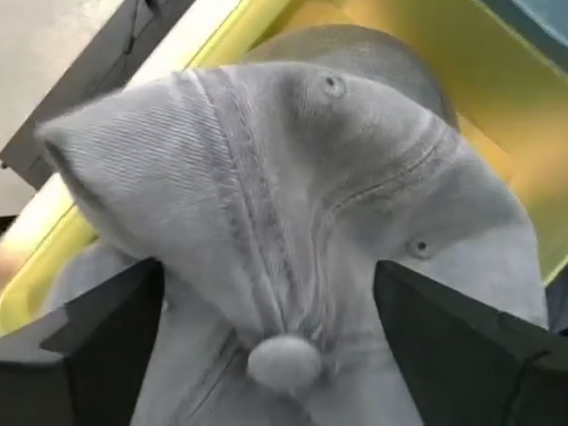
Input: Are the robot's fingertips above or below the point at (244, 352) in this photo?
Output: Above.
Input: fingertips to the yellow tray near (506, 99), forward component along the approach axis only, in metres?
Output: Approximately 0.121 metres.
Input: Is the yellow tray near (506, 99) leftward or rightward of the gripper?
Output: Right.
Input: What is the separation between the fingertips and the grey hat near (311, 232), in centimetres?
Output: Approximately 1.6 centimetres.
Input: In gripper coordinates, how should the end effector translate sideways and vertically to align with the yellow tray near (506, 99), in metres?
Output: 0.132 metres to the right; 0.041 metres up.
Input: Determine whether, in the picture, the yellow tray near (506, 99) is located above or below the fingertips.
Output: Above.
